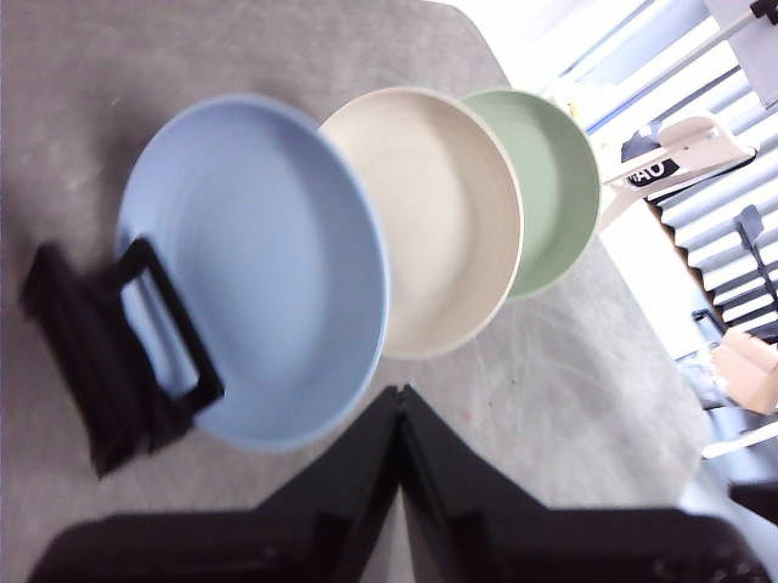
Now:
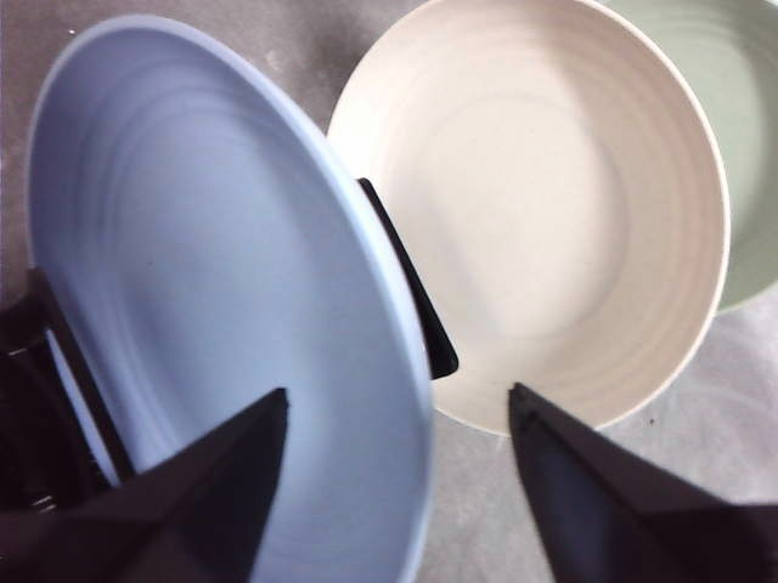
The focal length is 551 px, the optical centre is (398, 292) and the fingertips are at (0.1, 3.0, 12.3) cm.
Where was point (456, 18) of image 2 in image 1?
[375, 105]
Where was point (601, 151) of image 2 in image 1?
[461, 182]
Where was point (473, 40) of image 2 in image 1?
[386, 118]
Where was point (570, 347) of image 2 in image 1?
[451, 297]
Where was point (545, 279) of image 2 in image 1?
[434, 257]
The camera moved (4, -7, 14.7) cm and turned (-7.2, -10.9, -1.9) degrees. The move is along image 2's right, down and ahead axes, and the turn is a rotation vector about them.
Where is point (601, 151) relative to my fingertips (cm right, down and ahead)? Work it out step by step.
In image 1: (461, 182)
Lens distortion: small
Corrected for the turn = (461, 182) rotated by (7.2, 10.9, 1.9) degrees = (580, 105)
Shift in y = 105 − 151 = -46 px
Pixels from centre = 105 − 292 = -187 px
Depth = (focal length × move down − pixels from centre × move ahead) / shift = (551 × (-7) − (-187) × 14.7) / (-46) = (-3857 − (-2748.9)) / (-46) = -1108.1 / (-46) = 24.1 cm
Right of the camera = (x − centre x) × depth / focal length = (601 − 398) × 24.1 / 551 = 8.9 cm
Down from the camera = (y − centre y) × depth / focal length = (151 − 292) × 24.1 / 551 = -6.2 cm
Offset = (right, down, depth) − fingertips = (8.9, -6.2, 24.1) − (0.1, 3.0, 12.3) = (8.8, -9.2, 11.8) cm
Would the fingertips close on that exact spot? no
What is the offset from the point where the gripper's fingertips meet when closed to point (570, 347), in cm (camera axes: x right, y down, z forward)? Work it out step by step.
In image 1: (451, 297)
Lens distortion: small
Corrected for the turn = (451, 297) rotated by (7.2, 10.9, 1.9) degrees = (562, 230)
Shift in y = 230 − 347 = -117 px
Pixels from centre = 230 − 292 = -62 px
Depth = (focal length × move down − pixels from centre × move ahead) / shift = (551 × (-7) − (-62) × 14.7) / (-117) = (-3857 − (-911.4)) / (-117) = -2945.6 / (-117) = 25.2 cm
Right of the camera = (x − centre x) × depth / focal length = (570 − 398) × 25.2 / 551 = 7.9 cm
Down from the camera = (y − centre y) × depth / focal length = (347 − 292) × 25.2 / 551 = 2.5 cm
Offset = (right, down, depth) − fingertips = (7.9, 2.5, 25.2) − (0.1, 3.0, 12.3) = (7.8, -0.5, 12.9) cm
Would the fingertips close on that exact spot? no
